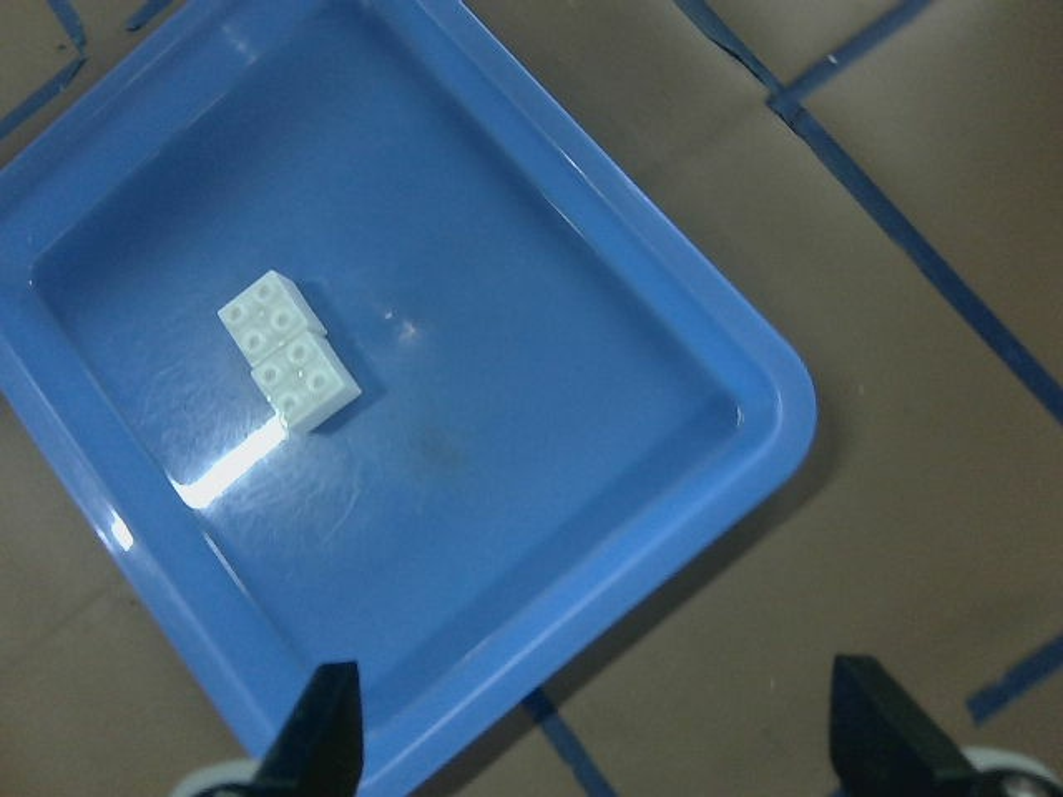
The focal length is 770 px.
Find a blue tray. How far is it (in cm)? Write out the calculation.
Pixel: (577, 407)
Opposite edges: (112, 554), (597, 150)
Apparent span = sqrt((597 - 112)**2 + (554 - 150)**2) = 631 px
Actual span ~ 26.5 cm
Depth = focal length * actual span / apparent span = 770 * 26.5 / 631 = 32.3 cm
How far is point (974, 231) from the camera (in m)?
0.312
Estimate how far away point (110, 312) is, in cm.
37.3
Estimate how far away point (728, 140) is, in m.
0.334
